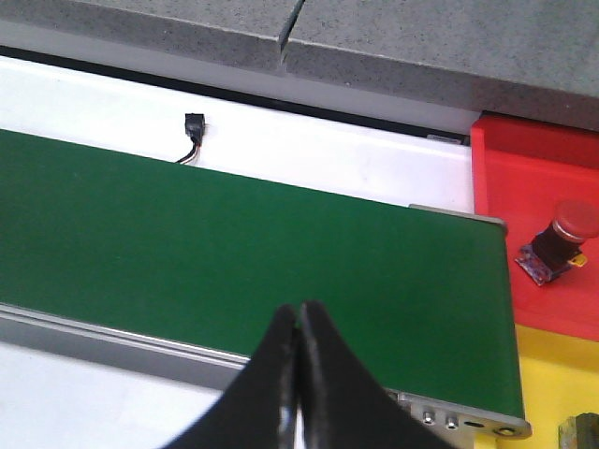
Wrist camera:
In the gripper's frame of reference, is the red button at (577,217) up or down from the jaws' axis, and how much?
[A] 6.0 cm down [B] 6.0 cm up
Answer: [A]
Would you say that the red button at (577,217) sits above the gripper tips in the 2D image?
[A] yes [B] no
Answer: [A]
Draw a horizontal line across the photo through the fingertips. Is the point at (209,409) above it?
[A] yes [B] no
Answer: [B]
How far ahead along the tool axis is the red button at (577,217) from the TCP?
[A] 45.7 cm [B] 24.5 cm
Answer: [B]
